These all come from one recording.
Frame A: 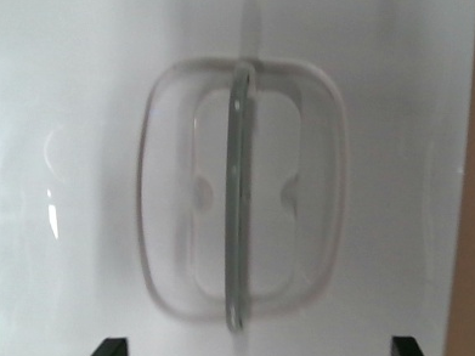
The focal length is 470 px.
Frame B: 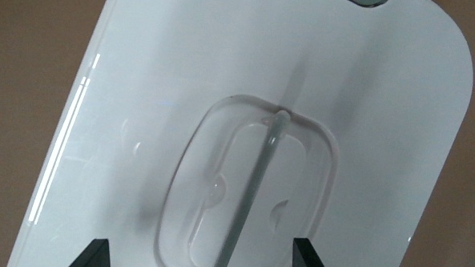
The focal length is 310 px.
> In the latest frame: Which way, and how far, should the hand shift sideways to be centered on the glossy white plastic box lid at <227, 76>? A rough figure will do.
14 millimeters to the right
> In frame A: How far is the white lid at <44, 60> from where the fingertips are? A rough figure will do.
149 millimeters
